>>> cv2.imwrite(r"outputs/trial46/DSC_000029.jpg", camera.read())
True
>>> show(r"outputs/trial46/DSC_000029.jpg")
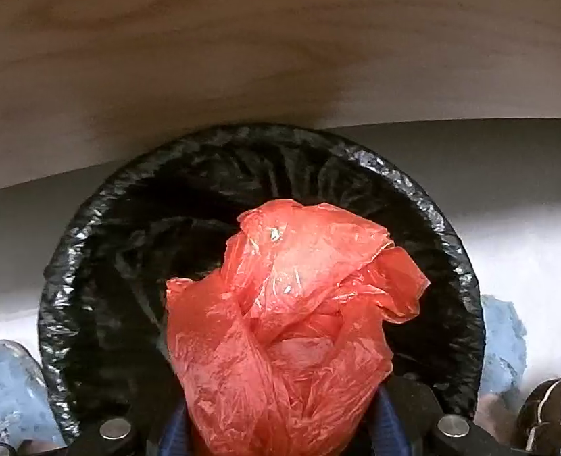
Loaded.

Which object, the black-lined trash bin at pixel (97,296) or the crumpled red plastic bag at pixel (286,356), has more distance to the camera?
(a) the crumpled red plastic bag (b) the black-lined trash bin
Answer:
b
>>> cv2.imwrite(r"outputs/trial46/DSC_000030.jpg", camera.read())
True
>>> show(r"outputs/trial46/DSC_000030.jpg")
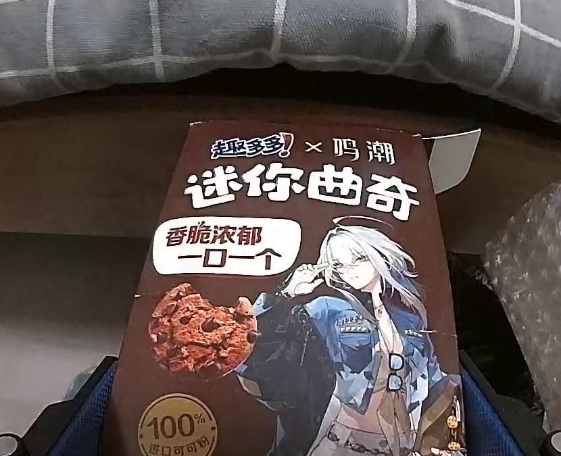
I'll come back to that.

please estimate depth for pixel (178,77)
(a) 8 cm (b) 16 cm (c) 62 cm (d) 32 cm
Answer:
b
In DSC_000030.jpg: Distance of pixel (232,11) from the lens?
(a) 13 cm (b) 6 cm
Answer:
a
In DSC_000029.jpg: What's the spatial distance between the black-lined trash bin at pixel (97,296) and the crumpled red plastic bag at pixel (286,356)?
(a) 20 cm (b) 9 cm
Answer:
a
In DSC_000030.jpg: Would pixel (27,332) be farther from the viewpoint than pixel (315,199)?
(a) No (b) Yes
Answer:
b
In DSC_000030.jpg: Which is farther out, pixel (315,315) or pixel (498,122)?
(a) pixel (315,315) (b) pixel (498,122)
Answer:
b
